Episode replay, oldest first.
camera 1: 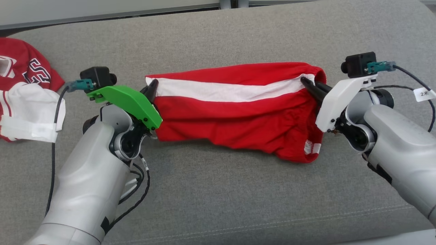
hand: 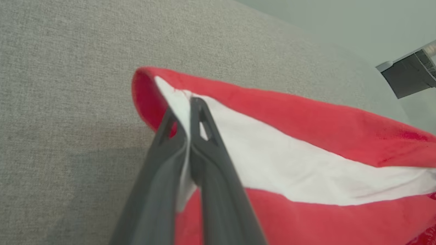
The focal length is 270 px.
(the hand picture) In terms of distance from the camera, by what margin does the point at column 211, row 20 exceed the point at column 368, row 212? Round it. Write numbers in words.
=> Nine centimetres.
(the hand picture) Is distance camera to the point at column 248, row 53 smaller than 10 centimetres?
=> Nope.
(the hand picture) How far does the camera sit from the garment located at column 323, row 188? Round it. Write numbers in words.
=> Twenty-one centimetres.
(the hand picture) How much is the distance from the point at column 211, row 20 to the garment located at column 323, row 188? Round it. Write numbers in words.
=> Twenty-one centimetres.
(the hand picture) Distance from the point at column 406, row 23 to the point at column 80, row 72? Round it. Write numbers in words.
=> One hundred seventeen centimetres.
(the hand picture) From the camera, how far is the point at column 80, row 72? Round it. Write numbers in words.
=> Eighteen centimetres.
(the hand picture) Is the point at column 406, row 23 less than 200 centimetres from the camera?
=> Yep.
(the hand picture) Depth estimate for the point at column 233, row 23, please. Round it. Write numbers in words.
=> Thirty-four centimetres.
